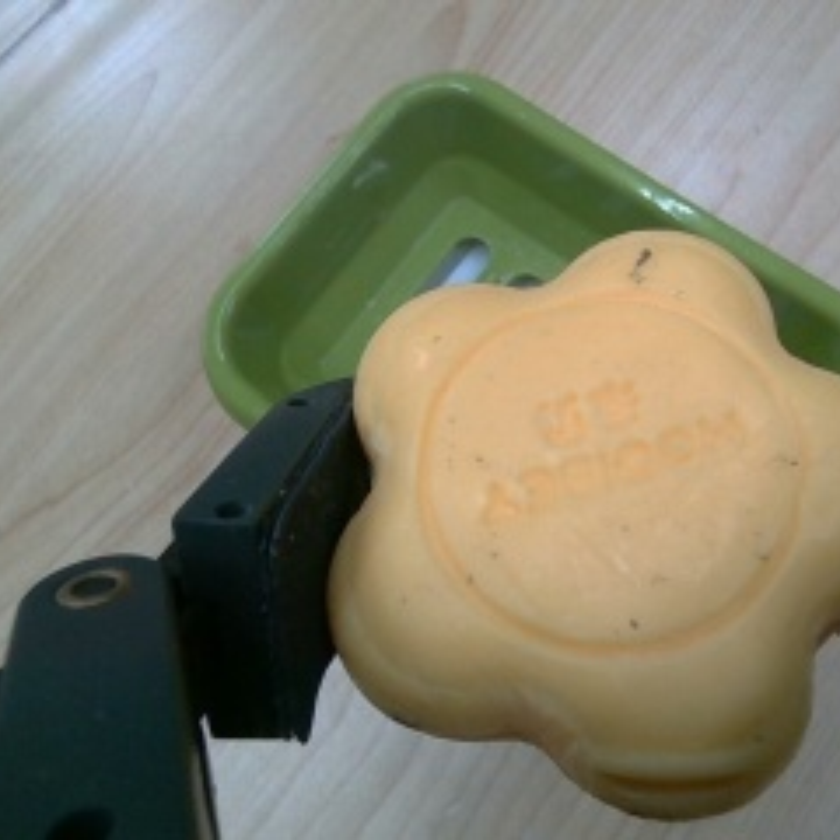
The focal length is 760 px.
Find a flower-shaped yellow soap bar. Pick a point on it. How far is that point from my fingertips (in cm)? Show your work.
Where the fingertips would meet: pixel (604, 463), depth ~ 11.2 cm
Flower-shaped yellow soap bar: pixel (642, 516), depth ~ 5.8 cm
Forward = object depth - fingertip depth = 5.8 - 11.2 = -5.4 cm
Right of the fingertips ~ -0.2 cm
Down from the fingertips ~ 0.1 cm
Straight-line distance = sqrt(forward**2 + right**2 + down**2) = sqrt((-5.4)**2 + (-0.2)**2 + 0.1**2) = 5.4 cm
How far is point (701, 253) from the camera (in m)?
0.069
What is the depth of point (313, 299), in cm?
16.3
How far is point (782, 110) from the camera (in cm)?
19.4
